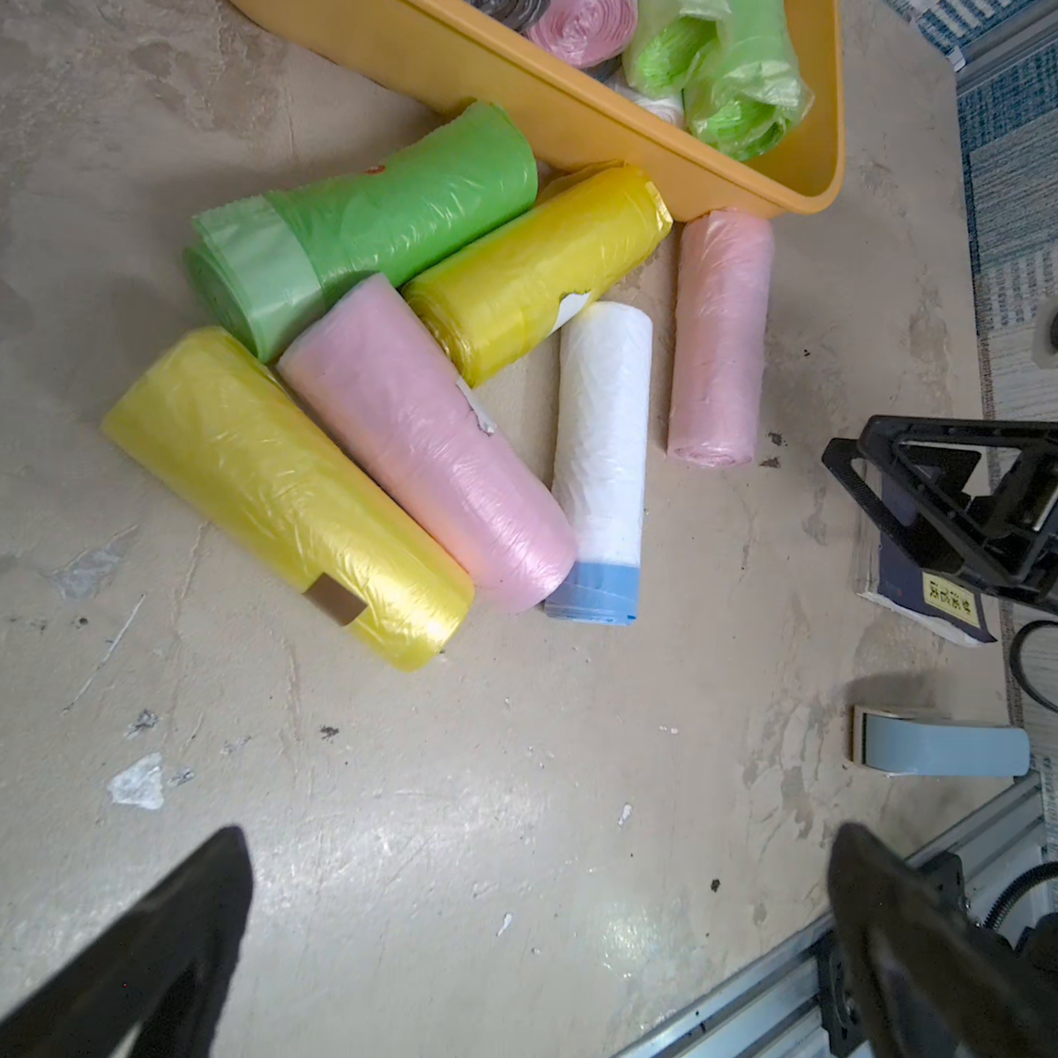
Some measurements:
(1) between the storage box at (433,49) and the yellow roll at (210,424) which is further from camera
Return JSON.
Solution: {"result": "storage box"}
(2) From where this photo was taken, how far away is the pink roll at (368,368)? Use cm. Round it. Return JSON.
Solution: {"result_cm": 21}
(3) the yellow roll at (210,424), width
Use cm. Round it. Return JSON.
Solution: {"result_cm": 4}
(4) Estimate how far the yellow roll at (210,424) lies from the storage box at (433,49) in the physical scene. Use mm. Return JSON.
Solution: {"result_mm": 160}
